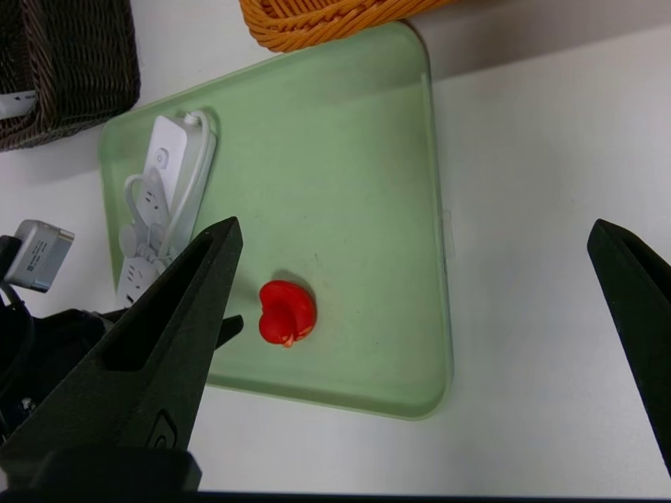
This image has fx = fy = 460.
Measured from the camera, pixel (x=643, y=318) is 86 mm away.
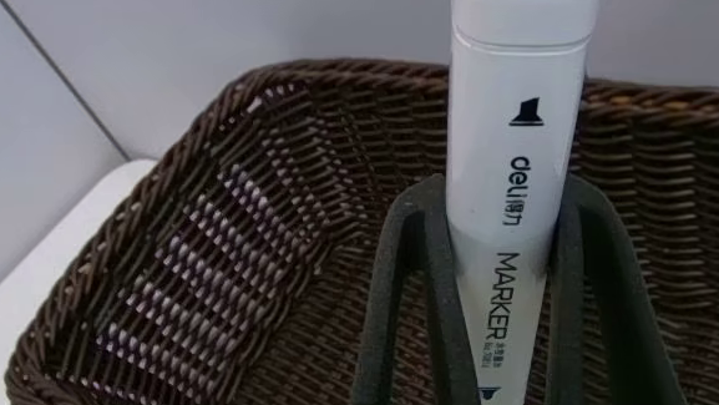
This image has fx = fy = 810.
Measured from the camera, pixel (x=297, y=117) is 399 mm away.
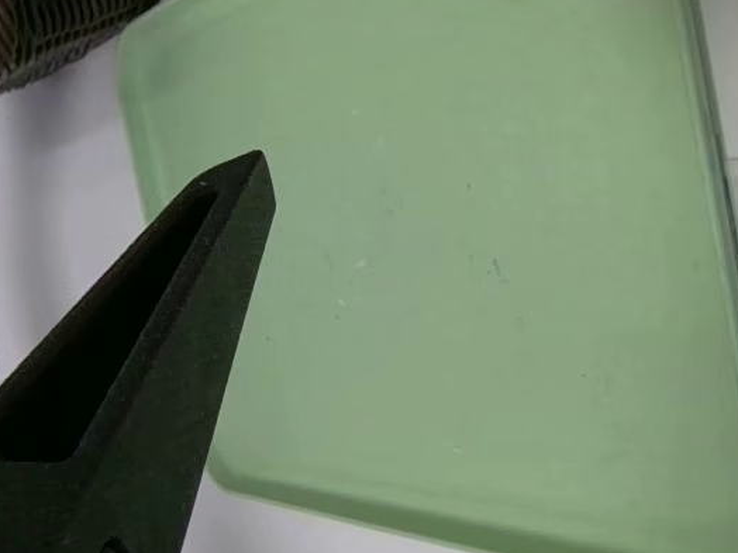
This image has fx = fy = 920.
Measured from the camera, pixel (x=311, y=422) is 474 mm away.
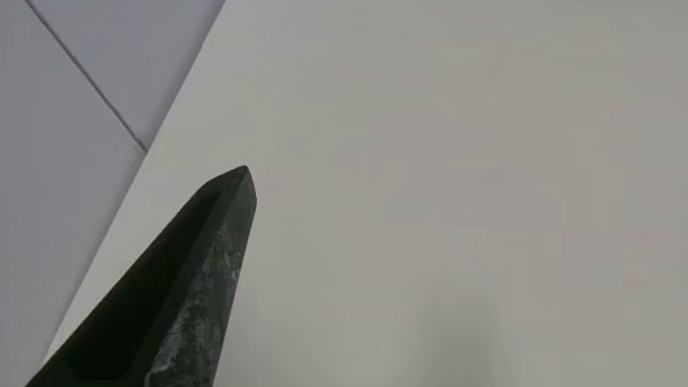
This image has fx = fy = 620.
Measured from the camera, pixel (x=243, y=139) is 363 mm away.
